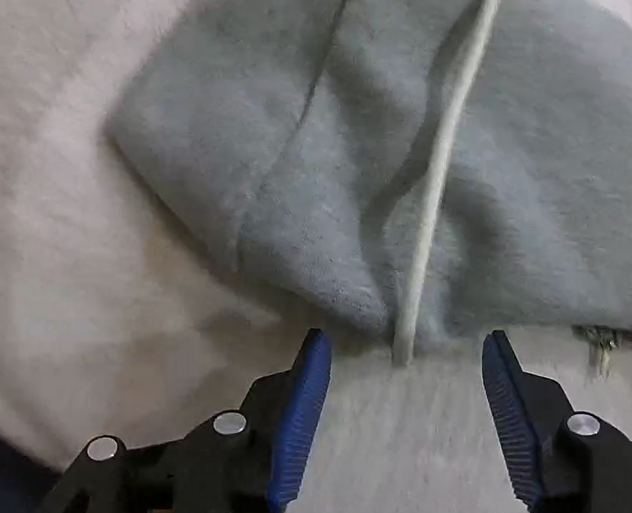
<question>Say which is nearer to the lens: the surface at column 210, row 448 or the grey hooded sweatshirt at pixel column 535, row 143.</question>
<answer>Between the grey hooded sweatshirt at pixel column 535, row 143 and the surface at column 210, row 448, the nearer to the camera turns out to be the surface at column 210, row 448.</answer>
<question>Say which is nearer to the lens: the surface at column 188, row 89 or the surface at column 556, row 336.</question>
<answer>Between the surface at column 556, row 336 and the surface at column 188, row 89, the nearer to the camera turns out to be the surface at column 188, row 89.</answer>
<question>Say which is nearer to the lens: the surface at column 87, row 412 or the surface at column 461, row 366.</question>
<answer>Between the surface at column 461, row 366 and the surface at column 87, row 412, the nearer to the camera turns out to be the surface at column 87, row 412.</answer>
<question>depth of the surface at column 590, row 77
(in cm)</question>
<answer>Along the camera's viewing axis, the surface at column 590, row 77 is 14.0 cm out.</answer>
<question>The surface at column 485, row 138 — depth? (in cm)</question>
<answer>The distance between the camera and the surface at column 485, row 138 comes out to 13.5 cm.</answer>
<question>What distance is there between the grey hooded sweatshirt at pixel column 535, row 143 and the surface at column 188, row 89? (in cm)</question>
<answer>The grey hooded sweatshirt at pixel column 535, row 143 and the surface at column 188, row 89 are 12.4 cm apart.</answer>
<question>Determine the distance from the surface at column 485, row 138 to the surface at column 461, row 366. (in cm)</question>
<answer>A string stretched from the surface at column 485, row 138 to the surface at column 461, row 366 would measure 8.7 cm.</answer>
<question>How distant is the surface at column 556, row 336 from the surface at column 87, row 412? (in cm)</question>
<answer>The direct distance between the surface at column 87, row 412 and the surface at column 556, row 336 works out to 18.7 cm.</answer>
